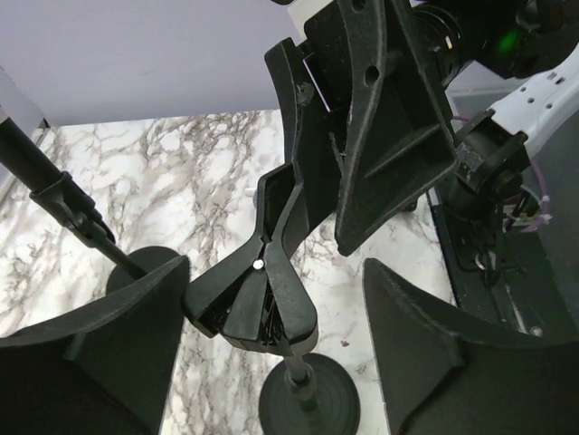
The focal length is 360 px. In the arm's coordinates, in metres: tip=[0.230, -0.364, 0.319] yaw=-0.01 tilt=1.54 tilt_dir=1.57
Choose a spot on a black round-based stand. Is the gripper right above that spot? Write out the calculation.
Black round-based stand: at (332, 410)
Where the gripper would land: (276, 266)
Gap right in the image: about 0.015 m
Gap up in the image: about -0.004 m
Image right, in the arm's axes = (cos(yaw), sin(yaw)) = (cos(-0.01), sin(-0.01)) = (1.000, -0.010)
Image up, in the arm's axes = (-sin(yaw), cos(yaw)) = (0.010, 1.000)
Move = gap right * image right + gap up * image up = 0.015 * (1.000, -0.010) + (-0.004) * (0.010, 1.000) = (0.015, -0.004) m
Target = tip + move = (0.230, -0.364) + (0.015, -0.004) = (0.245, -0.368) m
Length of the move = sqrt(0.015^2 + (-0.004)^2) = 0.016 m
Lined up (within 0.02 m)? 0.016 < 0.02, so yes
